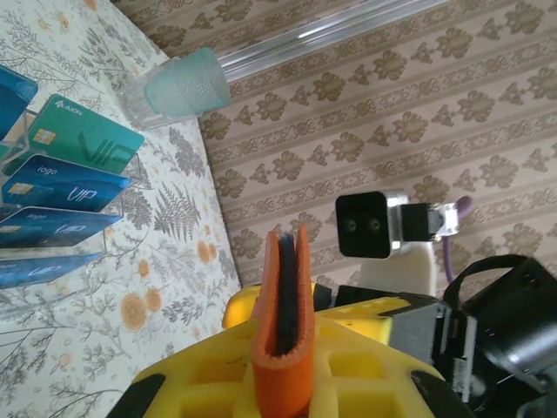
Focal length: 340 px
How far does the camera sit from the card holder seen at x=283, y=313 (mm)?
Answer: around 72mm
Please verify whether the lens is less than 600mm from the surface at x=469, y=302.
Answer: yes
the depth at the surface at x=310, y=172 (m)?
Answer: around 0.739m
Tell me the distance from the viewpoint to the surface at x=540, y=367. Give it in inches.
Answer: around 8.0in
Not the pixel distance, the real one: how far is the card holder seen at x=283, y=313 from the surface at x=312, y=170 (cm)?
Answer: around 67.8cm
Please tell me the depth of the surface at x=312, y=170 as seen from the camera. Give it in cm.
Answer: around 73.8cm
